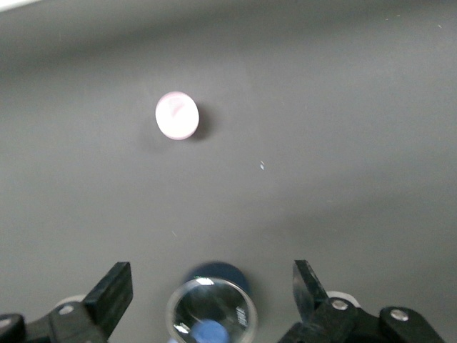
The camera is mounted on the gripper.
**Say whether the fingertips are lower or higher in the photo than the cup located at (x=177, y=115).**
The fingertips are lower in the photo.

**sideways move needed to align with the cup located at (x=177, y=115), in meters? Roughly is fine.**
That's 0.09 meters to the left.

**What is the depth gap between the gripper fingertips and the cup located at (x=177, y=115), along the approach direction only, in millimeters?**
About 359 millimeters.

